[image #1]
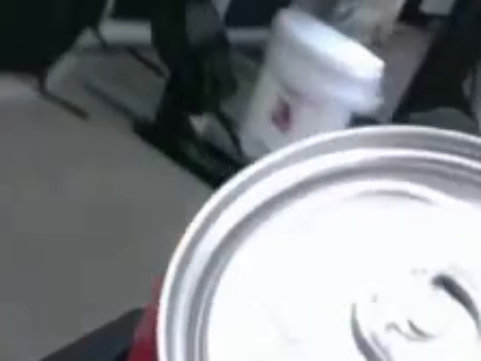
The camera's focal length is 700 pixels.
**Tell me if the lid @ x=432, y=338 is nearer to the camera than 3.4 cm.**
no

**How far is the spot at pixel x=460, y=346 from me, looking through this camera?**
7.2 cm

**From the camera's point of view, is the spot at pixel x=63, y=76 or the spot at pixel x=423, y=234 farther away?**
the spot at pixel x=63, y=76

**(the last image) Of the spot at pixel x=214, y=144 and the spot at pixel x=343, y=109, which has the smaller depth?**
the spot at pixel x=214, y=144

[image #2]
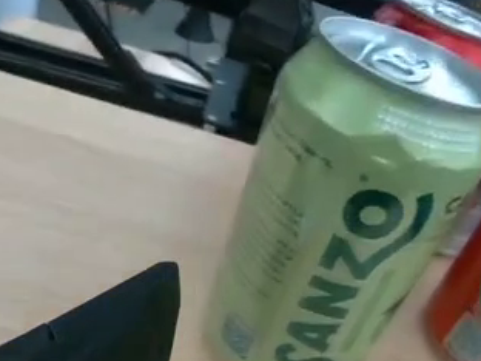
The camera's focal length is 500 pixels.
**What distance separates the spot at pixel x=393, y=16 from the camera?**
20.4 cm

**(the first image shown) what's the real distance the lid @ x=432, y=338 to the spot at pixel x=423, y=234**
1.3 cm

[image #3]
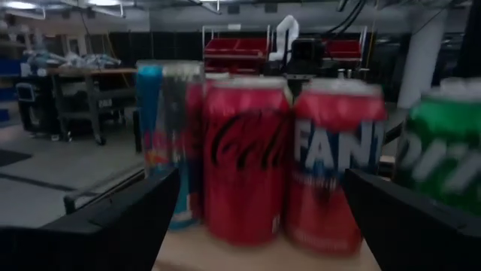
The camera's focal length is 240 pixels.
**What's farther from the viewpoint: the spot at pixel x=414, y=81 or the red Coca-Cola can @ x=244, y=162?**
the spot at pixel x=414, y=81

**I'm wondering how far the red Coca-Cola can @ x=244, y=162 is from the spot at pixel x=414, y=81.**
514.6 cm

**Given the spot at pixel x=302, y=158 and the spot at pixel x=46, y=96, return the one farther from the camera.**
the spot at pixel x=46, y=96

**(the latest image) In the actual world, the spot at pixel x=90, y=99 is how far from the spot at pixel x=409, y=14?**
511.6 cm

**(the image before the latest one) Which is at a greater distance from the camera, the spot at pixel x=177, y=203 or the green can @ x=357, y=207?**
the spot at pixel x=177, y=203

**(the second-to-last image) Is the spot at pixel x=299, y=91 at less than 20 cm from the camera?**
yes

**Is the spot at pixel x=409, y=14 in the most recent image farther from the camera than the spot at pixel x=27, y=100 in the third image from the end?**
yes

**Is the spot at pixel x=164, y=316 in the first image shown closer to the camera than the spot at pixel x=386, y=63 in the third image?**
yes

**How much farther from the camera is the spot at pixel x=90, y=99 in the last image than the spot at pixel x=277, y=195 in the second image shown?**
306.4 cm

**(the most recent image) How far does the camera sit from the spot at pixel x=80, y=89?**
340.0 cm

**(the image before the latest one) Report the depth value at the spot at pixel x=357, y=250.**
13.9 cm

